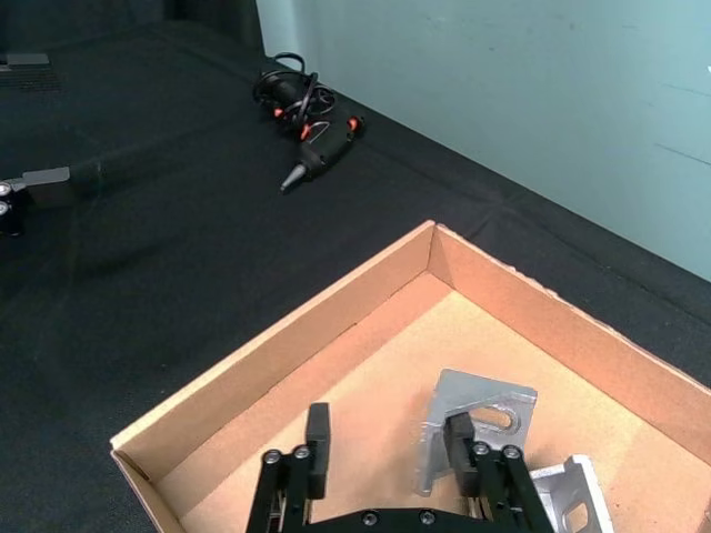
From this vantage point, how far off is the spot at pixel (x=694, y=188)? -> 50.0cm
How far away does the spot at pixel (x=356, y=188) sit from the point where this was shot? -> 35.4cm
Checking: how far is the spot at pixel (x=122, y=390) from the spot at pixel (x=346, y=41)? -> 76.0cm
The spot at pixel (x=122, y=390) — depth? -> 22.8cm
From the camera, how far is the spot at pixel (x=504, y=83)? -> 61.2cm
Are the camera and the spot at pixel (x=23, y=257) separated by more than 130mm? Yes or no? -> Yes
